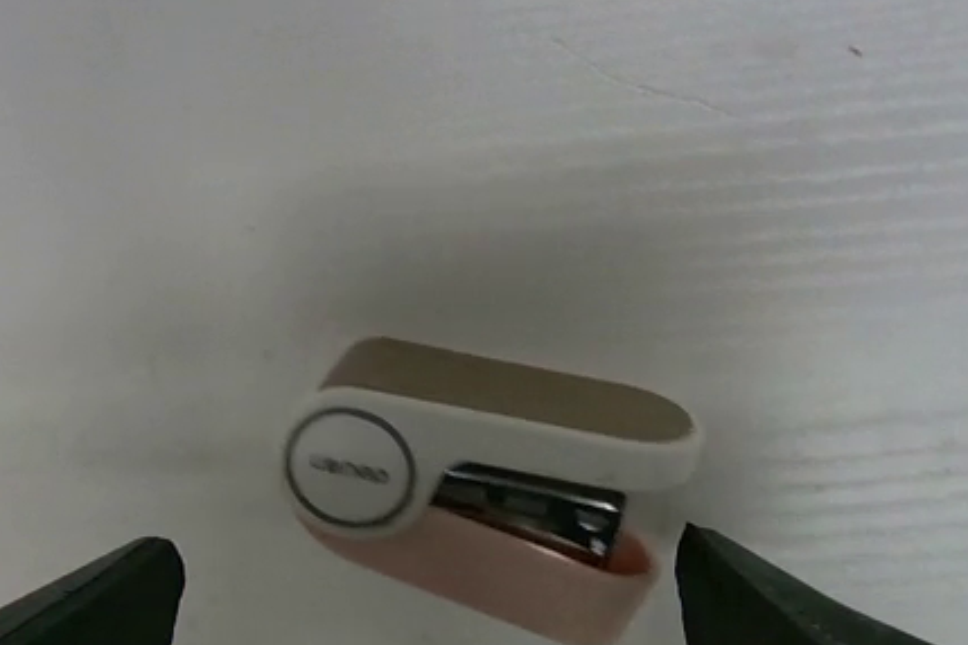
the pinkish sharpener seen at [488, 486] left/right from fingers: Right by 10 millimeters
